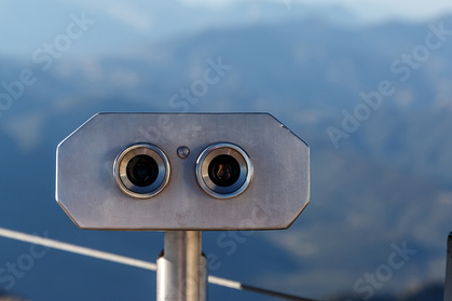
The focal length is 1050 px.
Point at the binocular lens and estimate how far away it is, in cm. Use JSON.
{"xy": [223, 170], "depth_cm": 84.7}
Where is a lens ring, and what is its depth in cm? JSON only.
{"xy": [141, 170], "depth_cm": 84.7}
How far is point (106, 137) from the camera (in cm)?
84.2
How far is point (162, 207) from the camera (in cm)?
83.7
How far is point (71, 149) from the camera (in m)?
0.842
